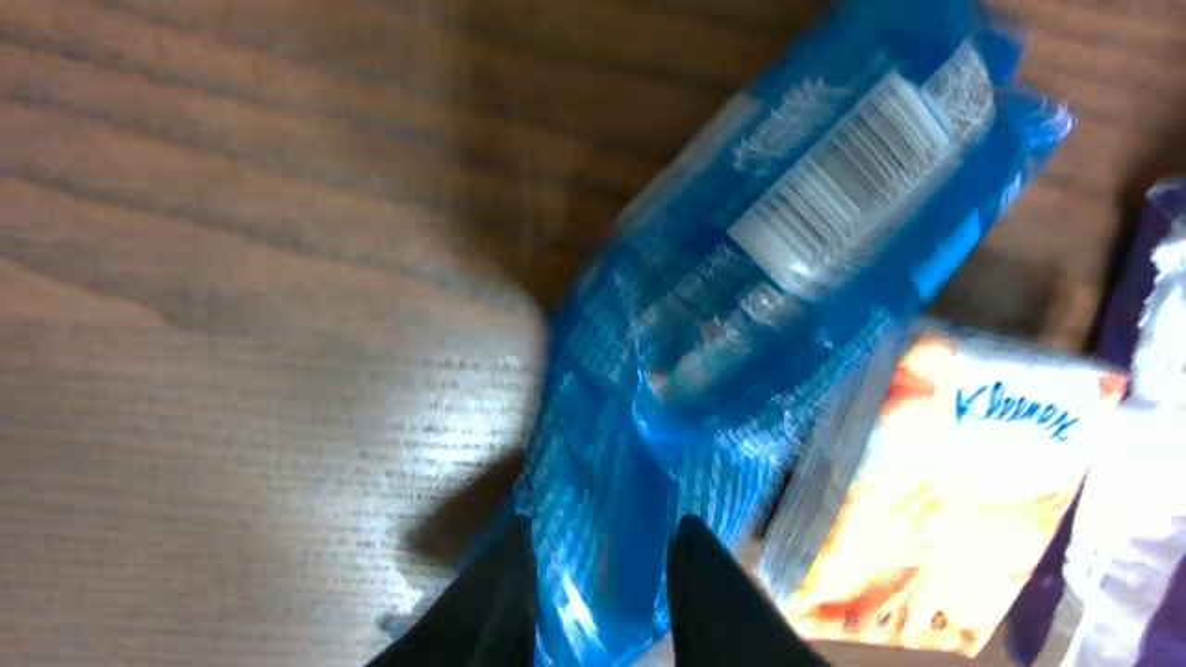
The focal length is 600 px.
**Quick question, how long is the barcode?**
1.4 inches

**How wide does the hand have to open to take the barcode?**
0.7 inches

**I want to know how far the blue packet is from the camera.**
3.9 inches

